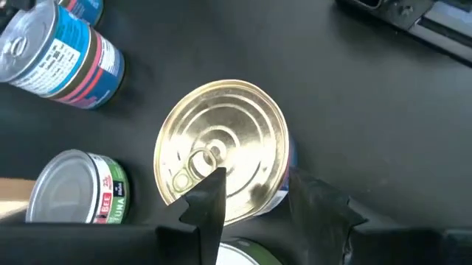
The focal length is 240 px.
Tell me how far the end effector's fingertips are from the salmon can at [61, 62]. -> 20.7 cm
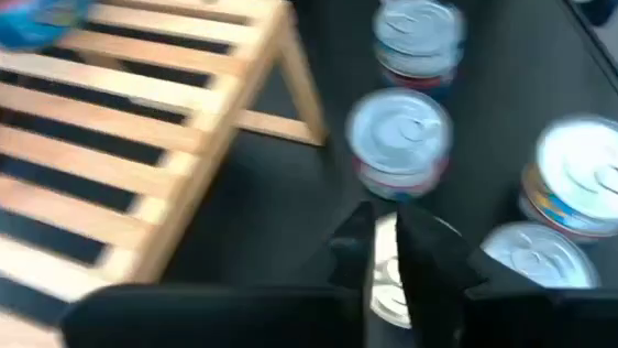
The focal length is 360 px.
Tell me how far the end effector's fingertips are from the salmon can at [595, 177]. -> 22.1 cm
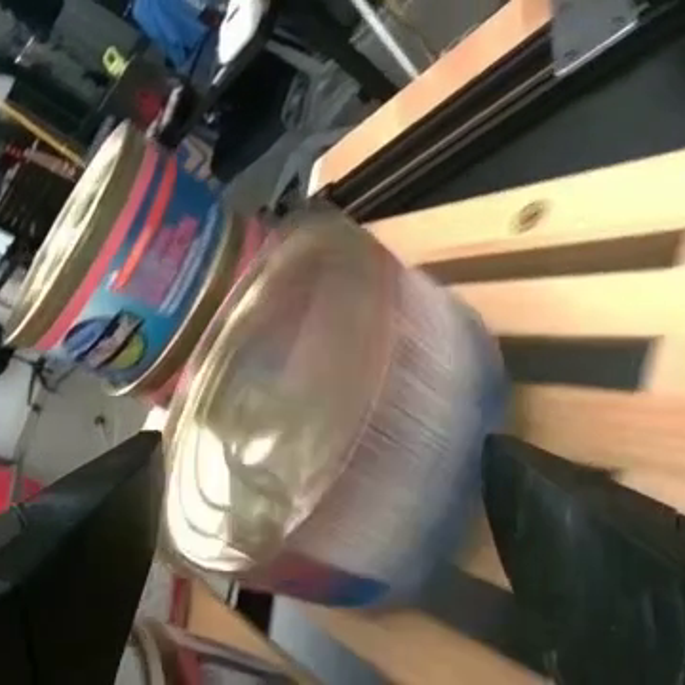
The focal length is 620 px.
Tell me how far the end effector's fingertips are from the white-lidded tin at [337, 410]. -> 1.2 cm
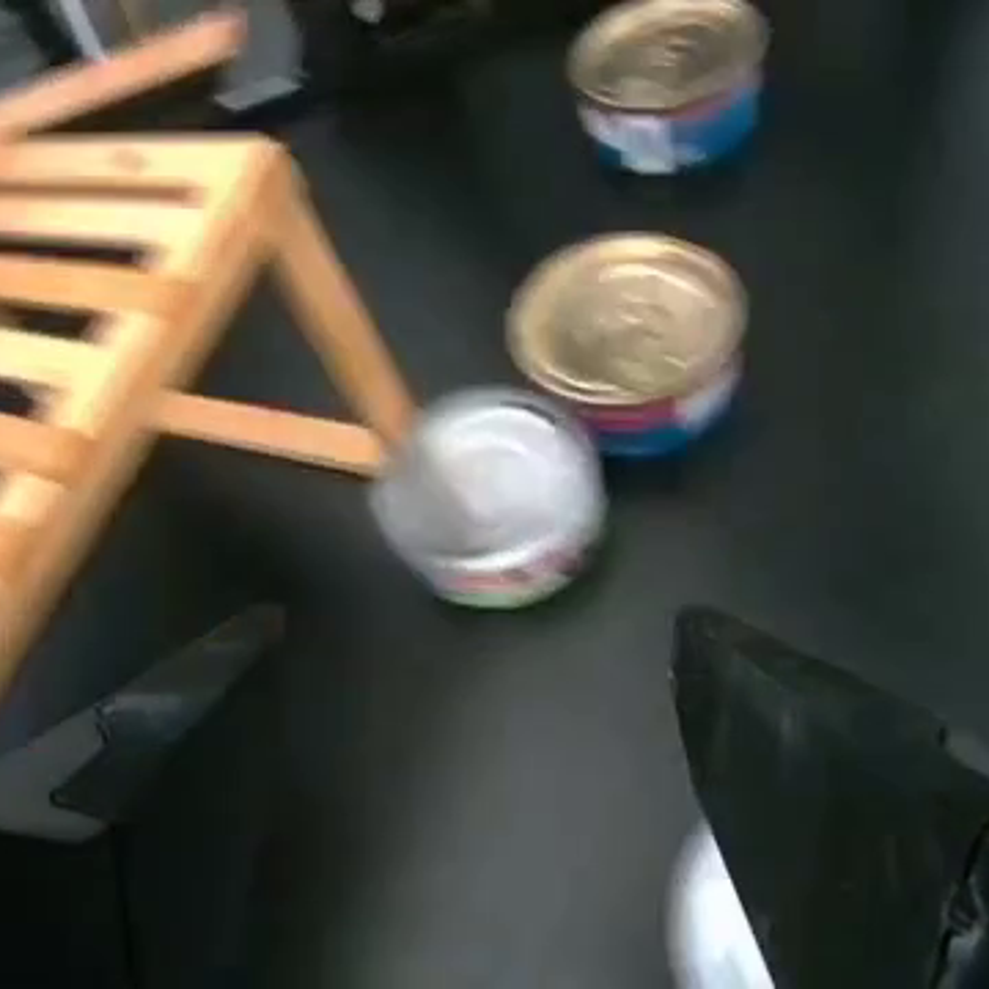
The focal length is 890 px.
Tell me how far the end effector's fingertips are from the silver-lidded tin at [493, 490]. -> 23.2 cm
